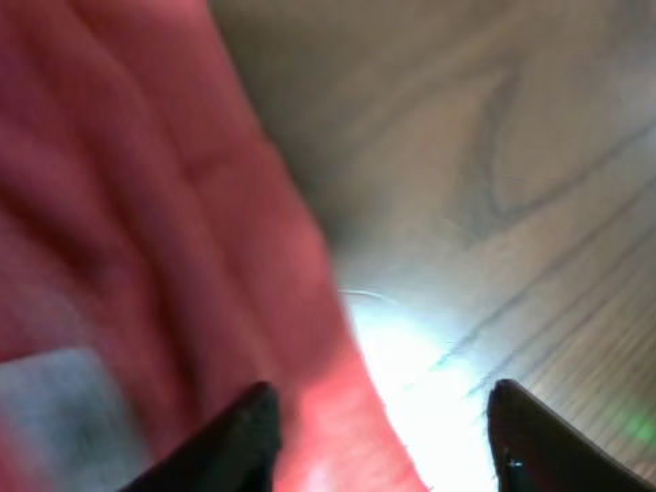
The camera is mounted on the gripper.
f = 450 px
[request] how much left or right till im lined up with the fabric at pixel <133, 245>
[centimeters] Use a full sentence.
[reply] The left-right offset of the fabric at pixel <133, 245> with respect to the end effector is 7.1 centimeters to the left.
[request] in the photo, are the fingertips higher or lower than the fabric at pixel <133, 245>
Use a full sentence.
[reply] In the photo, the fingertips appear lower than the fabric at pixel <133, 245>.
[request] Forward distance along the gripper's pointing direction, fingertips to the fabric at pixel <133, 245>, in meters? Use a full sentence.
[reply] The fabric at pixel <133, 245> lies ahead of the gripper tips, along the gripper axis, by 0.043 meters.
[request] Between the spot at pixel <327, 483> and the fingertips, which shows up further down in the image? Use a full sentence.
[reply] In the image, the spot at pixel <327, 483> appears further down.
